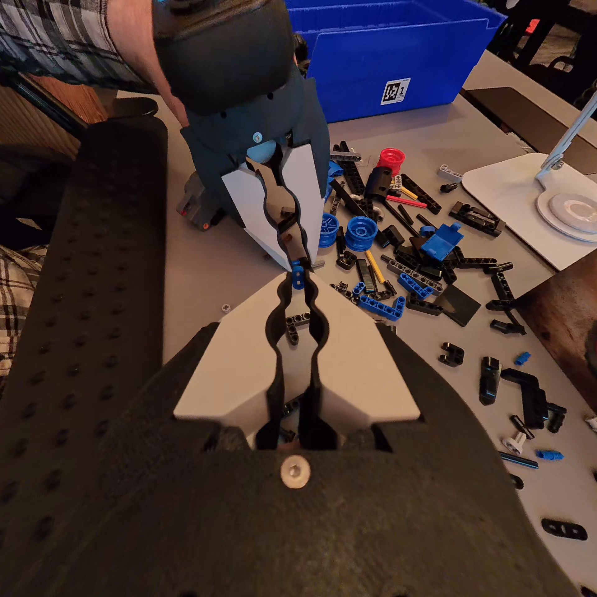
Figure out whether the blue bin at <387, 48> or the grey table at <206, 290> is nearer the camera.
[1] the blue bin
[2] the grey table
[2] the grey table
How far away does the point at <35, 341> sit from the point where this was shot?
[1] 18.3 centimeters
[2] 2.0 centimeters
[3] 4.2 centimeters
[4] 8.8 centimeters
[1] 18.3 centimeters
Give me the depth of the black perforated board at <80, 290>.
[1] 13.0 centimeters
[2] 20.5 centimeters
[2] 20.5 centimeters
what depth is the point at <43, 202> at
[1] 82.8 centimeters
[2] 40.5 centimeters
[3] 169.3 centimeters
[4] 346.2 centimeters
[2] 40.5 centimeters
